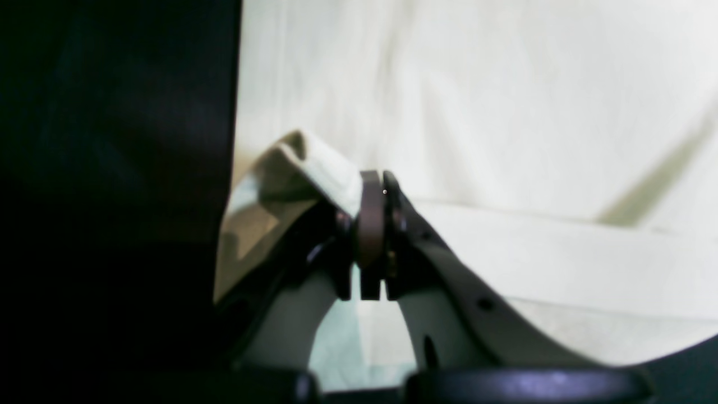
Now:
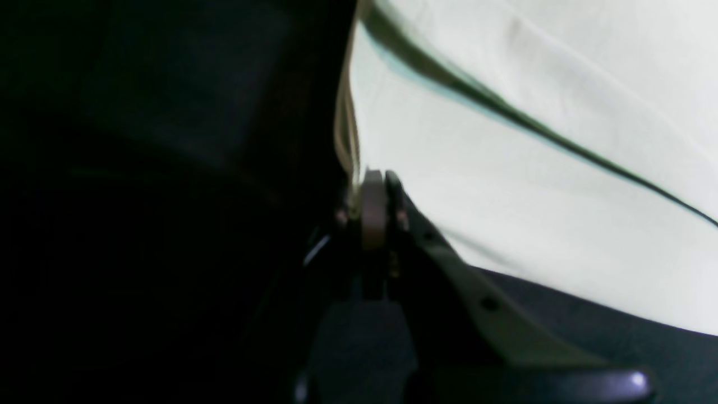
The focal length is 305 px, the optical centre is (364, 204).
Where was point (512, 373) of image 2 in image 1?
on the gripper
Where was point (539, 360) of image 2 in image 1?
on the gripper
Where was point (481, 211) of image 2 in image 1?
out of view
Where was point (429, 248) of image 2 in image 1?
on the gripper
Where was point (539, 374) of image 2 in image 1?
on the gripper
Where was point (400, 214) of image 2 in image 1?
on the gripper
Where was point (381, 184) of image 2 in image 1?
on the gripper
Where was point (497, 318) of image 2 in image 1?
on the gripper
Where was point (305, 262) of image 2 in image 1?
on the gripper
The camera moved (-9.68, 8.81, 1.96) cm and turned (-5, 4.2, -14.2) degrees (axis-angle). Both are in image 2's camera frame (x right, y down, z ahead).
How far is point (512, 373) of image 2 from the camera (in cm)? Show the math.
In image 1: it moves with the camera, so can't triangulate
Estimated depth ≈ 4.3 cm
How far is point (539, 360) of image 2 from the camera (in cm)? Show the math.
In image 1: it moves with the camera, so can't triangulate
Estimated depth ≈ 5.0 cm
